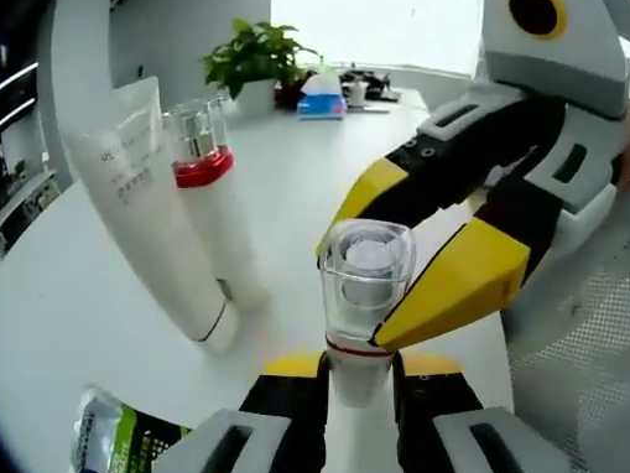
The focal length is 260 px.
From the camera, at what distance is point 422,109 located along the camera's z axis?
0.845 metres

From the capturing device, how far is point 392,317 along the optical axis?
0.223 feet

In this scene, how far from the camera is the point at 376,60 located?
1.707 meters

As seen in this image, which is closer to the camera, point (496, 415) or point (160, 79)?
point (496, 415)

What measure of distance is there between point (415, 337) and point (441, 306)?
0.013 m

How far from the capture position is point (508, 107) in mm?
84

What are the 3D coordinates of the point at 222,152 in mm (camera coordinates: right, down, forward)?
(-58, -51, 149)

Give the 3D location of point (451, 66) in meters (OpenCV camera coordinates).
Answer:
(1.037, -1.394, 1.570)

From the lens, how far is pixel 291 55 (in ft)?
2.434

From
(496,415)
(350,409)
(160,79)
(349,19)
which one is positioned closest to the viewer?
(496,415)

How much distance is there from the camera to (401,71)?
1673 mm

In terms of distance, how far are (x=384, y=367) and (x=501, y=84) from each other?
149 millimetres

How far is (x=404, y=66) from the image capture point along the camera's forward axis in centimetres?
168.6

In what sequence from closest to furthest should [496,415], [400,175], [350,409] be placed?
[496,415] → [400,175] → [350,409]

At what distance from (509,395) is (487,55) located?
0.218 metres

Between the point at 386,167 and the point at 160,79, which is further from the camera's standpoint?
the point at 160,79

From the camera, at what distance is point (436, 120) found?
0.103 meters

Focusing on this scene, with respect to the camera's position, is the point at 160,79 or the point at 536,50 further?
the point at 160,79

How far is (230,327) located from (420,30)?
226.3cm

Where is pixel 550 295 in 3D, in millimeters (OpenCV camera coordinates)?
(190, 49, 146)

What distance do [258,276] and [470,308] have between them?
0.173 metres

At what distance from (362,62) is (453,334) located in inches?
85.49

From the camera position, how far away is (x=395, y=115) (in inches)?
29.32
